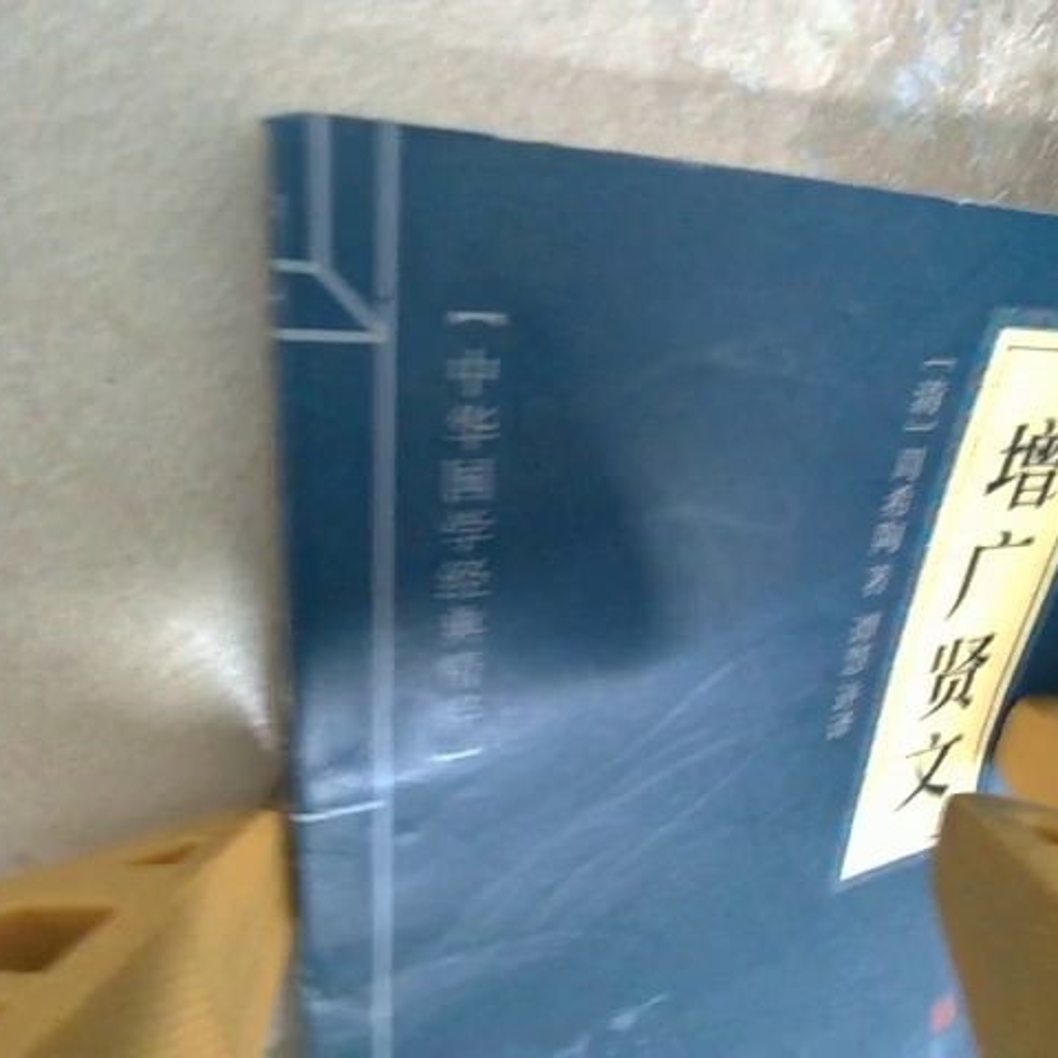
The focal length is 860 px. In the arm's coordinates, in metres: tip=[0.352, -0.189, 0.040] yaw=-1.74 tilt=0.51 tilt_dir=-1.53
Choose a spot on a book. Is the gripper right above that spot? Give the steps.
Book: at (651, 618)
Where the gripper would land: (562, 784)
Error right in the image ≈ 0.012 m
Error up in the image ≈ 0.020 m
Image right, in the arm's axes = (cos(yaw), sin(yaw)) = (cos(-1.74), sin(-1.74)) = (-0.168, -0.986)
Image up, in the arm's axes = (-sin(yaw), cos(yaw)) = (0.986, -0.168)
Move = error right × image right + error up × image up = 0.012 × (-0.168, -0.986) + 0.020 × (0.986, -0.168) = (0.018, -0.015) m
Target = tip + move = (0.352, -0.189) + (0.018, -0.015) = (0.370, -0.204) m
Length of the move = √(0.018² + (-0.015)²) = 0.023 m
Lined up (within 0.02 m)? 0.023 ≥ 0.02, so no
